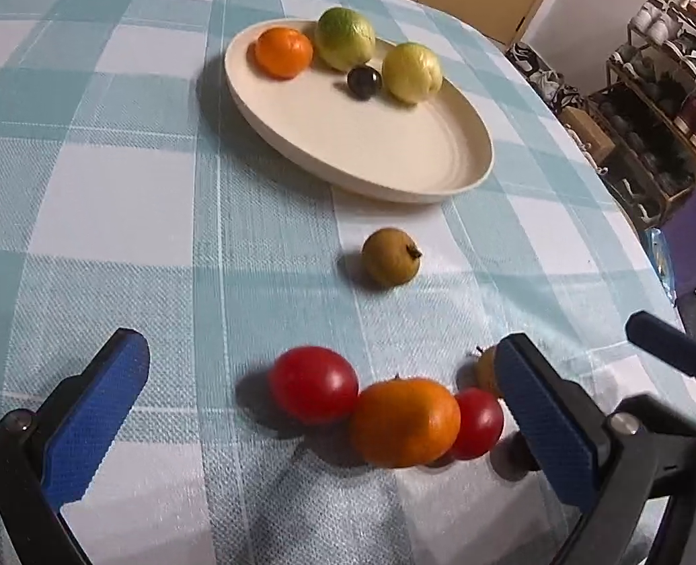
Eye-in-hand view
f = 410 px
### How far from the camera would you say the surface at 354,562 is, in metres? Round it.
About 0.15 metres.

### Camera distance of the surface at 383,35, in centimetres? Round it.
About 44 centimetres.

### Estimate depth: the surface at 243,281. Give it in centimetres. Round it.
About 20 centimetres.

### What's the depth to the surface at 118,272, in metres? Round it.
About 0.18 metres.

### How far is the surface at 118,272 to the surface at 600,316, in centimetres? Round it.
About 34 centimetres.

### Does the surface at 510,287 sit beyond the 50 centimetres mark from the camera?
No.

